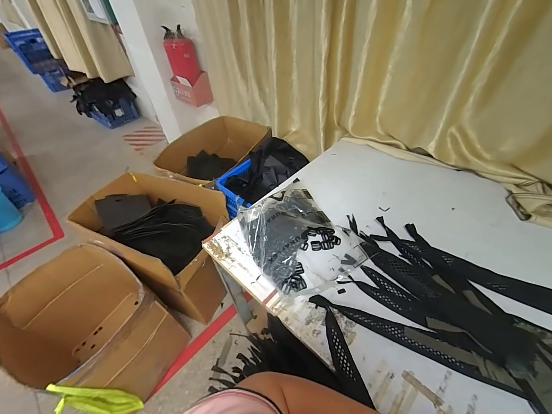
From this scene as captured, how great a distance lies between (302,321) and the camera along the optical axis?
53.1 centimetres

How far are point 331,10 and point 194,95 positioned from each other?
116.0 centimetres

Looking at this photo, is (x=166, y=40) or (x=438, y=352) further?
(x=166, y=40)

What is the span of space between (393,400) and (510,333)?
264 mm

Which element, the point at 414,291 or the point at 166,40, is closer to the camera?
the point at 414,291

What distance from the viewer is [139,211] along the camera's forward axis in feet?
3.977

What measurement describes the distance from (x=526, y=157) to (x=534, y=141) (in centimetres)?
5.1

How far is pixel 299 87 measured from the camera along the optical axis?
1196 mm

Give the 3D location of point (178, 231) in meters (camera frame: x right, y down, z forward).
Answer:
(-0.494, 0.123, 1.214)

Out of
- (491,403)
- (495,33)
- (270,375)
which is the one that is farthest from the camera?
(495,33)

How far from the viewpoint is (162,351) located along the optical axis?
1001 mm

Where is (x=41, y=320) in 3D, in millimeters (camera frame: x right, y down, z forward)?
(-987, 478, 1008)

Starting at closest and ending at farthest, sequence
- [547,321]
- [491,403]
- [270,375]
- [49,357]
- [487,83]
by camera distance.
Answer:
[270,375], [491,403], [547,321], [487,83], [49,357]

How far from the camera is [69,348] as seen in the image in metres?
1.122

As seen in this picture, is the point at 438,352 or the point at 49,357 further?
the point at 49,357

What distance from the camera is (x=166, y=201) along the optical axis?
1.291m

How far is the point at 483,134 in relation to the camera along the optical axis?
2.636 ft

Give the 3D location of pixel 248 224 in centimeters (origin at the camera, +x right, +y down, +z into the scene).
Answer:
(-7.6, 4.7, 66.7)

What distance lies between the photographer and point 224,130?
1.663m

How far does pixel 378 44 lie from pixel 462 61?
0.287 m

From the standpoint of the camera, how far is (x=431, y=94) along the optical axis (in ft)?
2.492

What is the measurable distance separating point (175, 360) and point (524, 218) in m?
1.412

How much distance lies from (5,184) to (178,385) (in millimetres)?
2015
